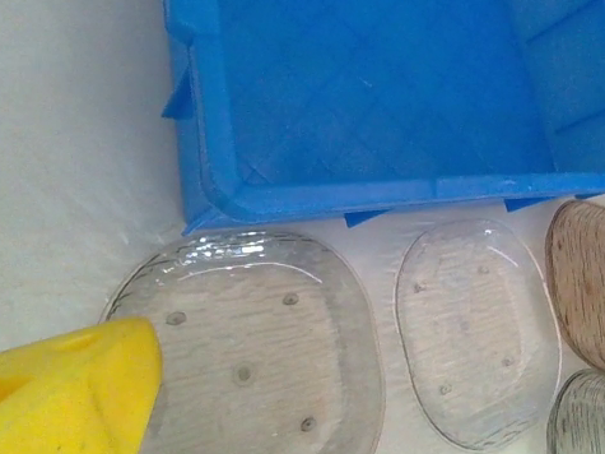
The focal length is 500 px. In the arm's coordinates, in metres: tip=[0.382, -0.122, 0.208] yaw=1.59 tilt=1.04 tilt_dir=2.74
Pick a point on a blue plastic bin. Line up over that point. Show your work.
Blue plastic bin: pixel (396, 35)
Going straight down, the gripper lands at: (158, 376)
Offset right in the image ≈ 0.133 m
Offset up in the image ≈ 0.251 m
Image right, in the arm's axes = (cos(yaw), sin(yaw)) = (cos(1.59), sin(1.59)) = (-0.019, 1.000)
Image up, in the arm's axes = (-sin(yaw), cos(yaw)) = (-1.000, -0.019)
Move = offset right · image right + offset up · image up = 0.133 · (-0.019, 1.000) + 0.251 · (-1.000, -0.019) = (-0.254, 0.128) m
Target = tip + move = (0.382, -0.122) + (-0.254, 0.128) = (0.128, 0.006) m
Distance to move = √((-0.254)² + 0.128²) = 0.284 m
Lined up to begin with (within 0.02 m)? 0.284 ≥ 0.02, so no
